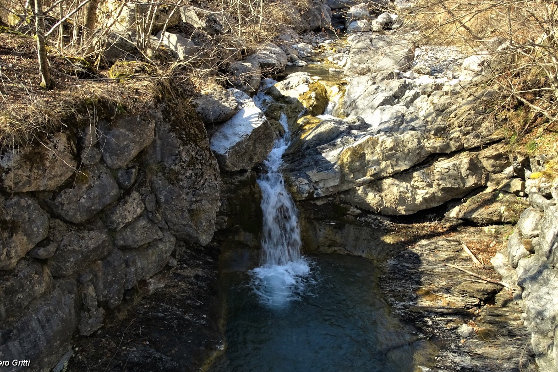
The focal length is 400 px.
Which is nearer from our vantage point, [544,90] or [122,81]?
[122,81]

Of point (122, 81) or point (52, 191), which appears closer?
point (52, 191)

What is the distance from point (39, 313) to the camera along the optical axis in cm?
517

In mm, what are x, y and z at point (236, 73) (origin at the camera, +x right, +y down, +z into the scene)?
(-1238, -3291, 11717)

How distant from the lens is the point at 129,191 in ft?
21.1

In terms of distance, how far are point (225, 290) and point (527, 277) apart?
17.9ft

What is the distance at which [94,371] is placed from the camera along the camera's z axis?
5.64m

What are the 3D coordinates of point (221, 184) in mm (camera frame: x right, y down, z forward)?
(-1215, -24, 8518)

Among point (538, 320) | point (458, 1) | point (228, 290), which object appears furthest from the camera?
point (458, 1)

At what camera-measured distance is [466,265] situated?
817 centimetres

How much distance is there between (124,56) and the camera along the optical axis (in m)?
7.89

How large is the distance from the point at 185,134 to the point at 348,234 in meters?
4.55

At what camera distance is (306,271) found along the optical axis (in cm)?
881

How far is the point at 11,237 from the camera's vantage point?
487cm

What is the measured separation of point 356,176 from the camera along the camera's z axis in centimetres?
943

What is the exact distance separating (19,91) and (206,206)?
3.40 m

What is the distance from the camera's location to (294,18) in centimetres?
1695

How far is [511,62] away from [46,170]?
30.3 ft

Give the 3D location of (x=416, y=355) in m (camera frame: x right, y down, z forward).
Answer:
(2.24, 2.76, 6.53)

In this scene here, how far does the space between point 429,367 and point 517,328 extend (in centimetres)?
169

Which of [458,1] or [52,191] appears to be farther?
[458,1]

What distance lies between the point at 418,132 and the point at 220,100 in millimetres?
4596

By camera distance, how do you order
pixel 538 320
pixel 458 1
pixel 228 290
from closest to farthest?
pixel 538 320, pixel 228 290, pixel 458 1
